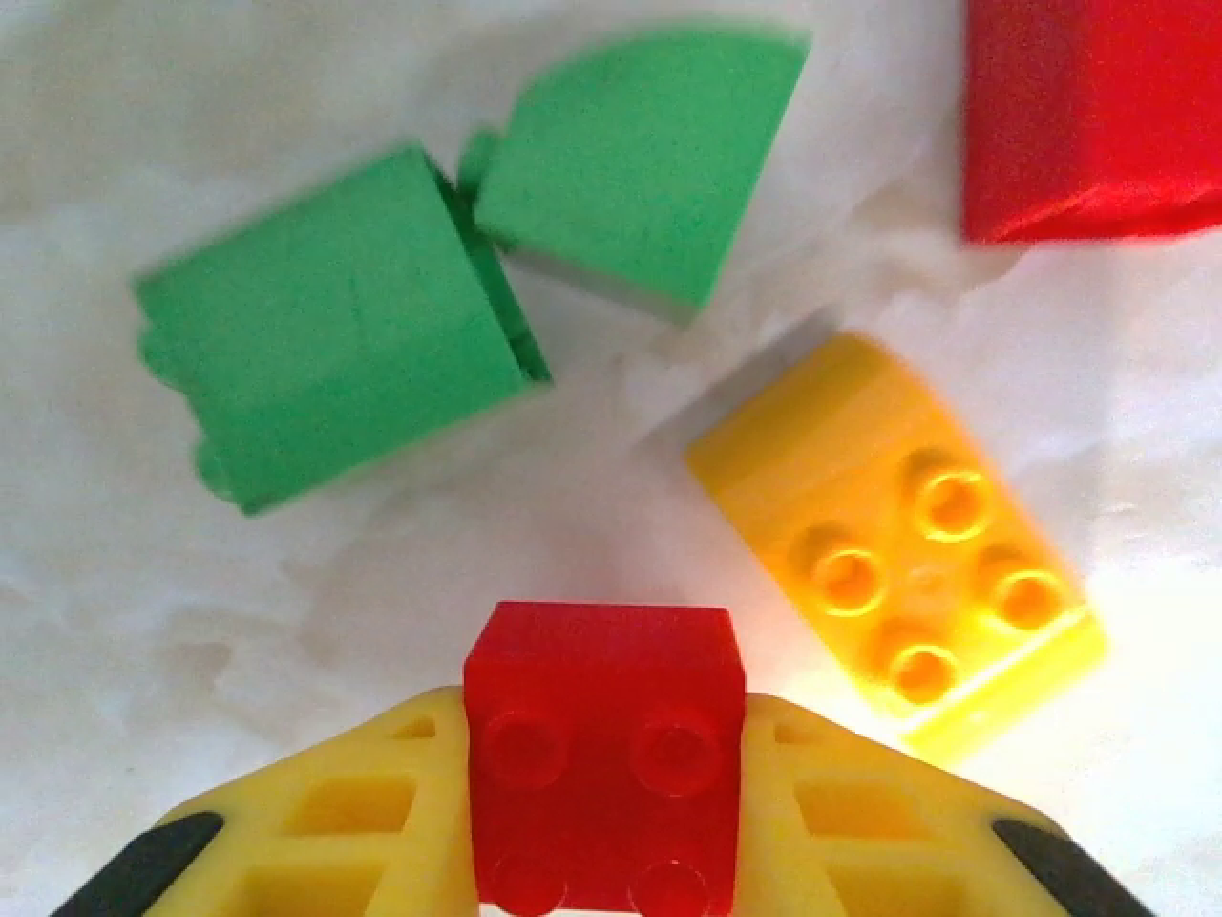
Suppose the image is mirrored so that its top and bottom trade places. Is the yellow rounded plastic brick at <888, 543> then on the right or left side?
Right
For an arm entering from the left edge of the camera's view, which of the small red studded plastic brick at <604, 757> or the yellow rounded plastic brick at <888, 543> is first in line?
The small red studded plastic brick
